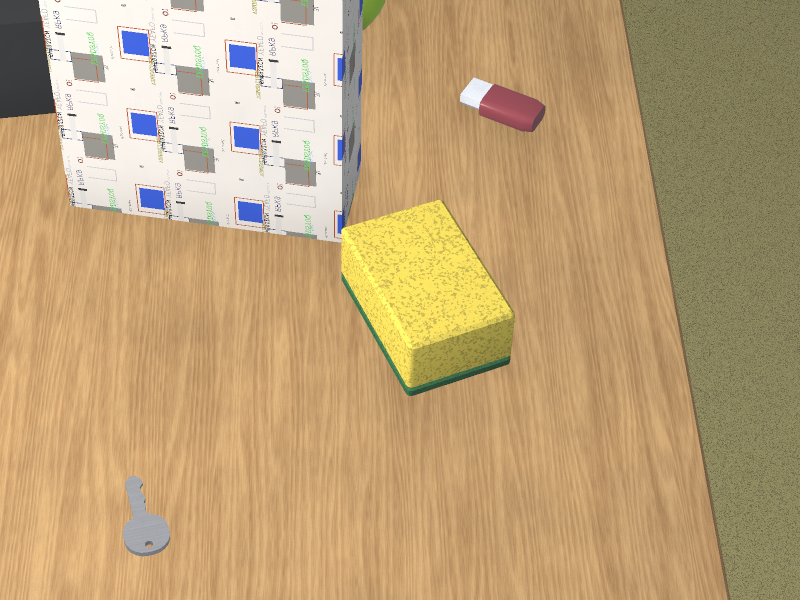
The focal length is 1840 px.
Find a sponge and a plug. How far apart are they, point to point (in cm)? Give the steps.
Sponge: pixel (426, 297), depth: about 95.6 cm
Plug: pixel (503, 105), depth: about 110.0 cm
Offset across the image: about 12.5 cm
Depth offset = 110.0 - 95.6 = 14.4 cm
Straight-line distance = sqrt(offset across the image^2 + depth offset^2) = sqrt(12.5^2 + 14.4^2) = 19.1 cm
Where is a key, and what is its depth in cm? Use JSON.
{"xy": [143, 524], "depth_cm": 90.2}
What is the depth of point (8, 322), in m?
0.992
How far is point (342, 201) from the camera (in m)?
1.015
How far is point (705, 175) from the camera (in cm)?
237.7
